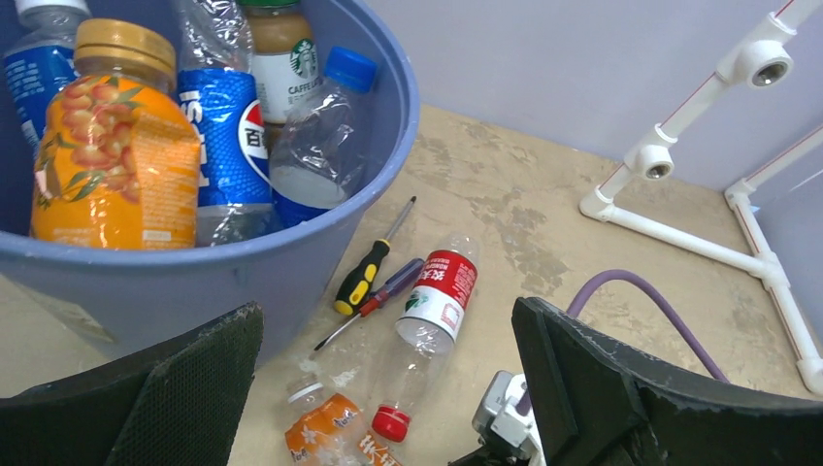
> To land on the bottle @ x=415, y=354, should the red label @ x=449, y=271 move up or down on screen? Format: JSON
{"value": "down"}
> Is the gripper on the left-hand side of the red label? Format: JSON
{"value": true}
